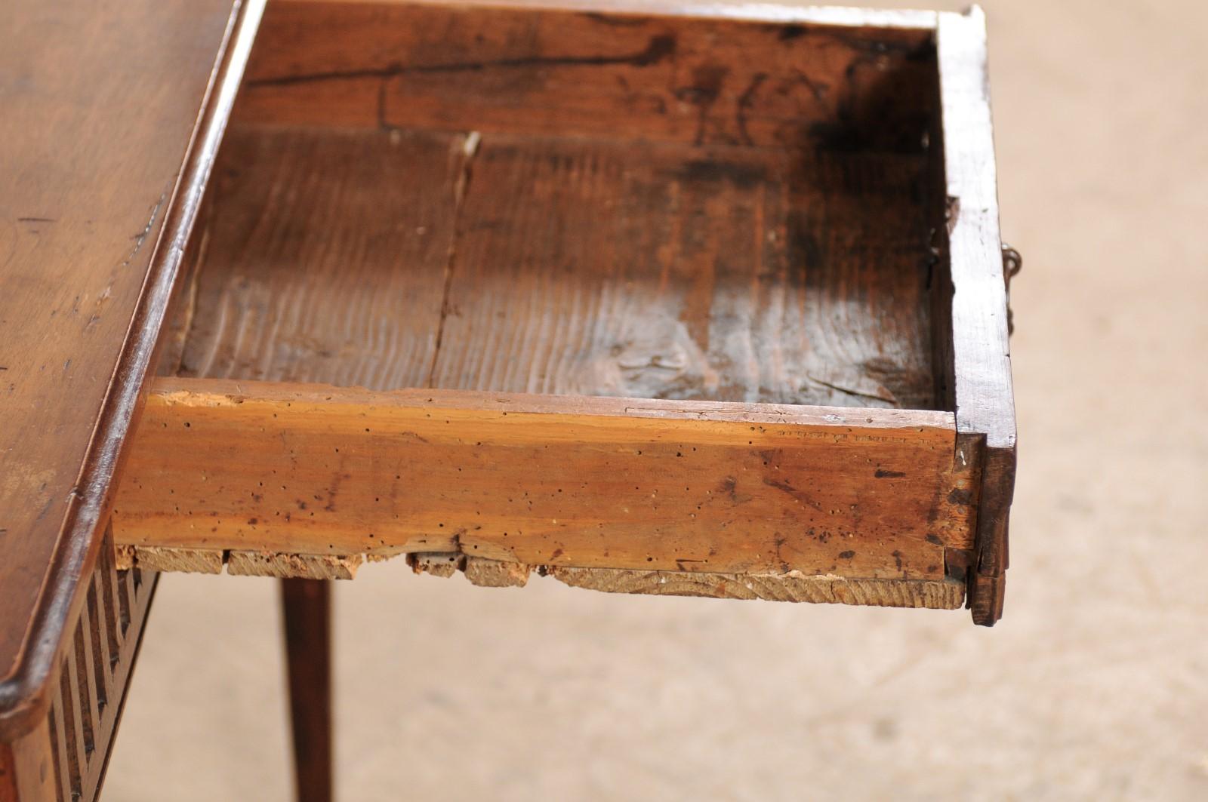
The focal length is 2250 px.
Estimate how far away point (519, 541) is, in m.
0.890
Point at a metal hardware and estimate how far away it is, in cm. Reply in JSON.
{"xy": [1008, 275], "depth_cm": 100.9}
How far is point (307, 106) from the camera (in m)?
1.143
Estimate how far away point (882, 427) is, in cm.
85.5
